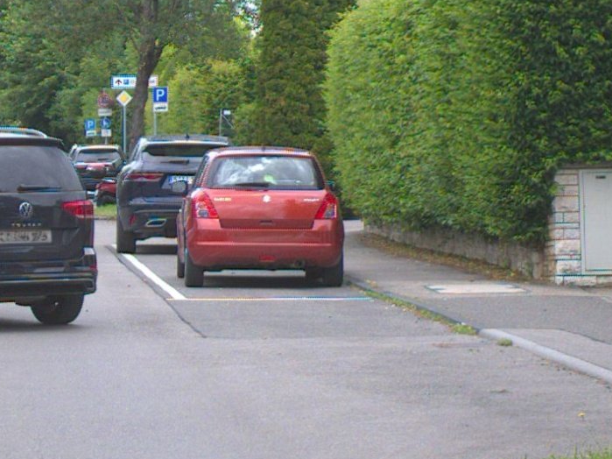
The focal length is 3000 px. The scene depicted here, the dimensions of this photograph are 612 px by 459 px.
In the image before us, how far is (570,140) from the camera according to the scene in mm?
30956

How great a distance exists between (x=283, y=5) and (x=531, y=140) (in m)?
33.8

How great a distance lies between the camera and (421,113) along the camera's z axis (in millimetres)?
36893

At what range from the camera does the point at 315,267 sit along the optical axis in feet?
105

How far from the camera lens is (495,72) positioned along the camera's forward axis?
32.3m

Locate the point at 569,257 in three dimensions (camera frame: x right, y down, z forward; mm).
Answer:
(2742, 291, 31553)

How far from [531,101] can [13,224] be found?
871 cm

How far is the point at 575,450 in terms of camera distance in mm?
14988

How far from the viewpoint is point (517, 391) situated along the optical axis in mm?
18448

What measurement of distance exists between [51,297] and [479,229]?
14027mm

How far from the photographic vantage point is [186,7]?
212ft

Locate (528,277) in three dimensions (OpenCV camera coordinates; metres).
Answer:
(2.35, 0.50, 32.04)

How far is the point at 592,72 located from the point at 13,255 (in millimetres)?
8990

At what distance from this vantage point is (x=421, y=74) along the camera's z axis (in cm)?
3722

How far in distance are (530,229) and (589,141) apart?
123 centimetres

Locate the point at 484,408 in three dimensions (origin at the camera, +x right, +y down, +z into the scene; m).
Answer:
(1.01, 1.01, 17.22)

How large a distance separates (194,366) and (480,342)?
120 inches

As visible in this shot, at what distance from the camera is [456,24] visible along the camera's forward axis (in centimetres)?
3374
